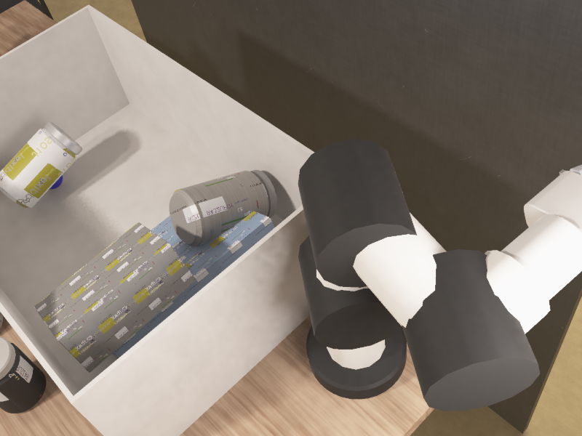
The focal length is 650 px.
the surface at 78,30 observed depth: 110.9 centimeters
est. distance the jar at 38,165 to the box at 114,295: 39.3 centimeters
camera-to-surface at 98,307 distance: 75.4 centimeters
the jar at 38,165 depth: 105.0 centimeters
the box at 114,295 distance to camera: 76.1 centimeters
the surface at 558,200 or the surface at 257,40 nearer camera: the surface at 558,200
